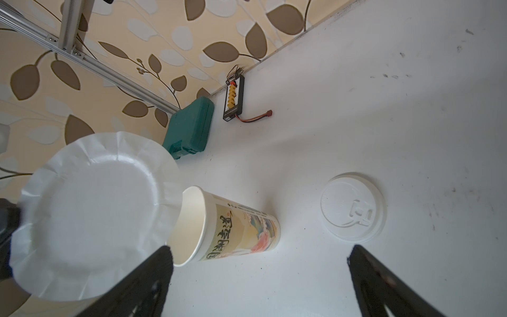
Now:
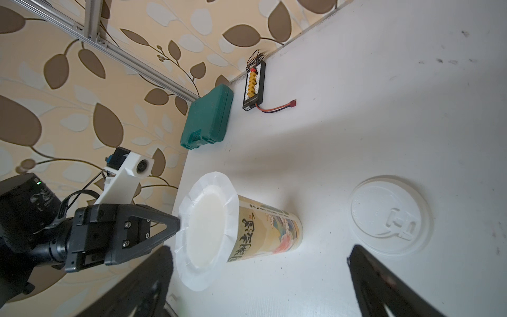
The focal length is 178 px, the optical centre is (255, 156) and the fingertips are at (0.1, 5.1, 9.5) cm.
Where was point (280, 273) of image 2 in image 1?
[259, 273]
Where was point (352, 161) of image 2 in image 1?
[321, 162]
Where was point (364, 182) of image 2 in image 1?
[331, 179]
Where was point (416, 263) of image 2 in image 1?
[375, 246]
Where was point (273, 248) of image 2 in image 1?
[251, 246]
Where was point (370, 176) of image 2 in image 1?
[337, 174]
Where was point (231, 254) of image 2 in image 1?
[208, 250]
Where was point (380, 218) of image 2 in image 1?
[344, 209]
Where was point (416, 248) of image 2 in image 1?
[374, 233]
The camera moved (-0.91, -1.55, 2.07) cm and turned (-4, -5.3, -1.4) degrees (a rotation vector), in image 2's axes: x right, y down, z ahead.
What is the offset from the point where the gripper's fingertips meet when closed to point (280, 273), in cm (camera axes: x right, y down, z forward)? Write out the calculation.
Same point in image 1: (259, 273)
Lens distortion: small
With the camera's turn undone = (259, 273) rotated by (4, 5.3, 1.4) degrees = (272, 257)
Disparity in y = 257 - 273 = -16 px
Pixels from centre = 257 - 156 = 101 px
Depth = (focal length · move down - pixels from centre · move ahead) / disparity = (178 · (-1.55) - 101 · 2.07) / (-16) = (-275.9 - 209.07) / (-16) = -484.97 / (-16) = 30.3 cm
Right of the camera ≈ 4.1 cm
Down from the camera ≈ 18.7 cm
Offset = (right, down, depth) - fingertips = (4.1, 18.7, 30.3) - (0.1, 5.1, 9.5) = (4.0, 13.6, 20.8) cm
Between the fingers? no
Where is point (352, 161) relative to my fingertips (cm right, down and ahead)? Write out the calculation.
Same point in image 1: (321, 162)
Lens distortion: small
With the camera's turn undone = (321, 162) rotated by (4, 5.3, 1.4) degrees = (340, 151)
Disparity in x = 340 - 352 = -12 px
Pixels from centre = 340 - 255 = 85 px
Depth = (focal length · move right - pixels from centre · move ahead) / disparity = (178 · (-0.91) - 85 · 2.07) / (-12) = (-161.98 - 175.95) / (-12) = -337.93 / (-12) = 28.2 cm
Right of the camera ≈ 15.2 cm
Down from the camera ≈ 0.8 cm
Offset = (right, down, depth) - fingertips = (15.2, 0.8, 28.2) - (0.1, 5.1, 9.5) = (15.1, -4.3, 18.7) cm
Between the fingers? no
